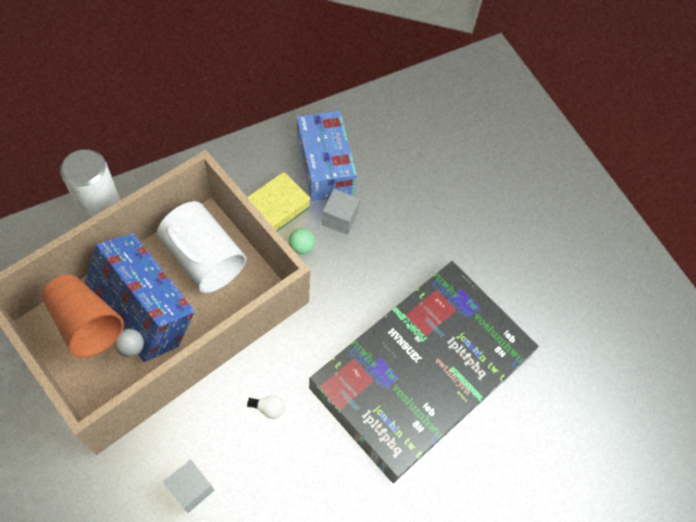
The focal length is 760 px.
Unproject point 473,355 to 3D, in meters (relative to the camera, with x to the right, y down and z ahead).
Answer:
(0.187, 0.140, 1.132)

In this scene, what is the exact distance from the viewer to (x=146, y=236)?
1.24 metres

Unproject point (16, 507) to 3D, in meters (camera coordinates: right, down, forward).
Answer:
(-0.450, 0.335, 1.053)

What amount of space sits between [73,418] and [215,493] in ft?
0.74

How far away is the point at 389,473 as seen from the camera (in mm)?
1069

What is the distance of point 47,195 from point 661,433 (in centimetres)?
164.1

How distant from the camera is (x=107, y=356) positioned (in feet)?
3.78

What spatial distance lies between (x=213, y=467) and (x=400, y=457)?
0.875ft

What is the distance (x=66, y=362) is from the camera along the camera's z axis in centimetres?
114.3

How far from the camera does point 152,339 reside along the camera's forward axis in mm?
1084

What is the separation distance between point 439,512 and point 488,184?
0.57 meters

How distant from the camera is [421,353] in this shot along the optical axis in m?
1.13

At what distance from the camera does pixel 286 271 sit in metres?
1.17

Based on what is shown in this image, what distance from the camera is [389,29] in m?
2.41

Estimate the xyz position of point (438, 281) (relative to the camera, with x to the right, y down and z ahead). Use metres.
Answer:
(0.141, 0.031, 1.183)

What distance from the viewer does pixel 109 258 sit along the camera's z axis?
1.10m

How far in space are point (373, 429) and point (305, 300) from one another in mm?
235
